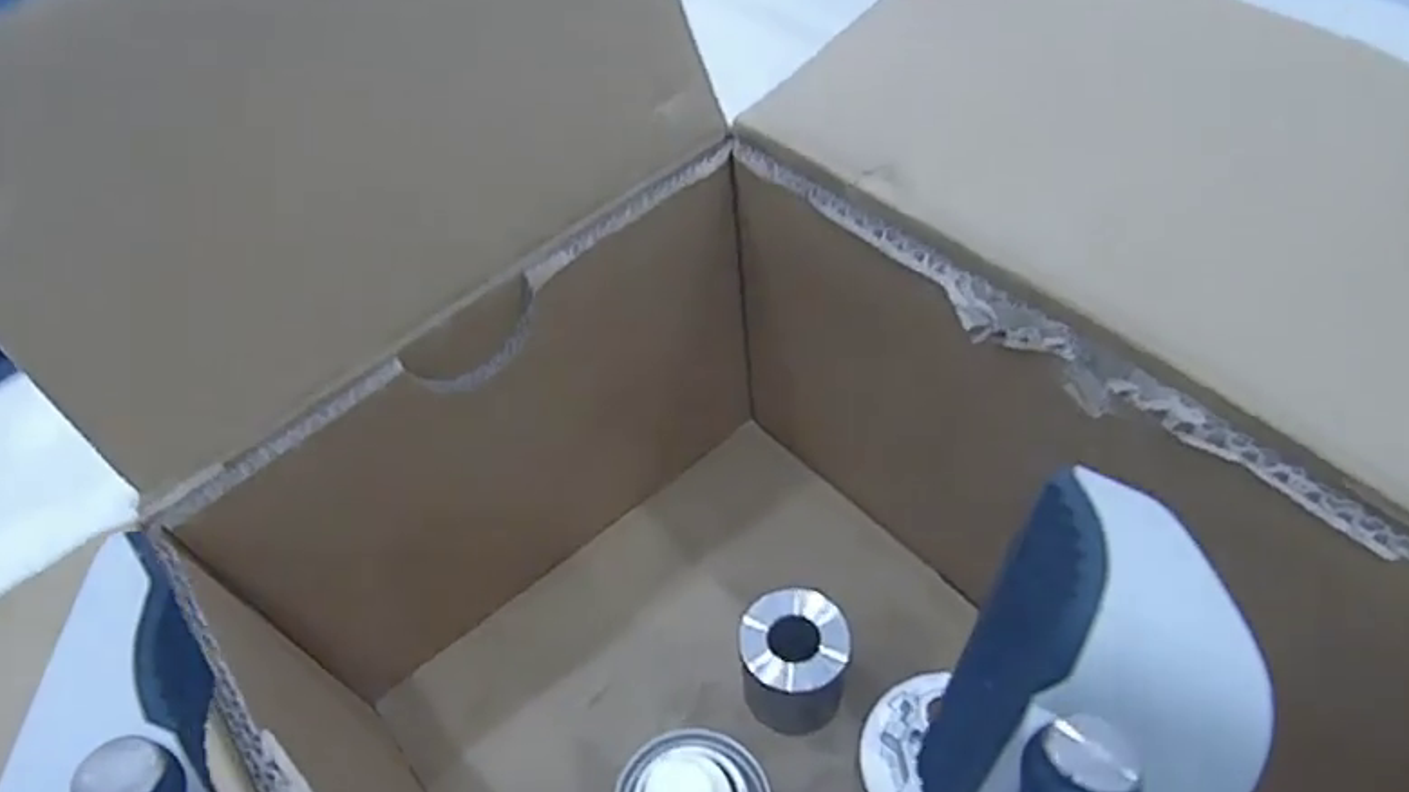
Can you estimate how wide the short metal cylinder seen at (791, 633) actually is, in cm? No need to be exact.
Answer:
4 cm.
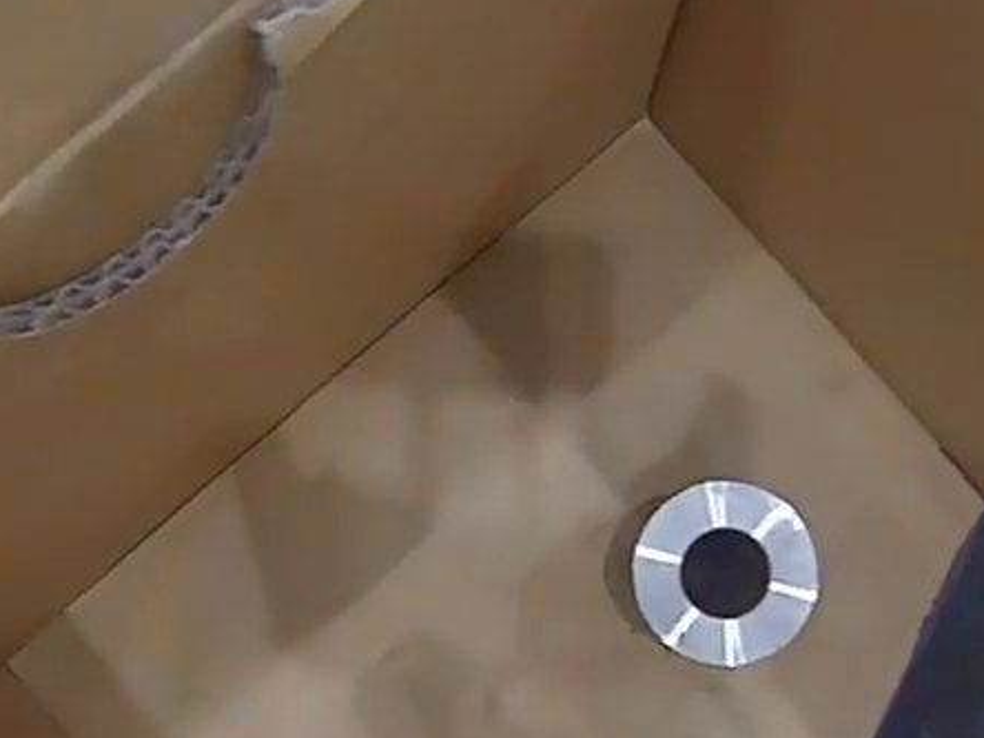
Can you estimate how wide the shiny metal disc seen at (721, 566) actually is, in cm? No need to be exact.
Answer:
4 cm.
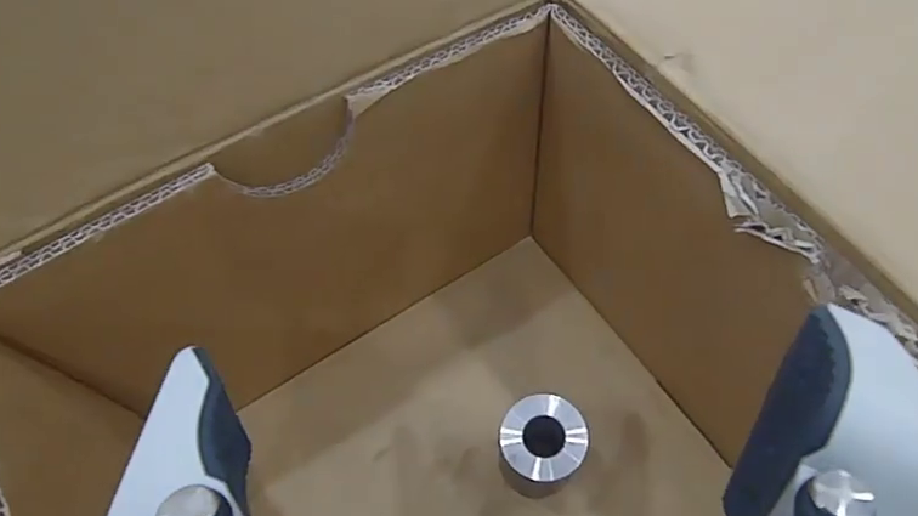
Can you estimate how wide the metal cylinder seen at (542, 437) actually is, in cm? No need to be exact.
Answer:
4 cm.
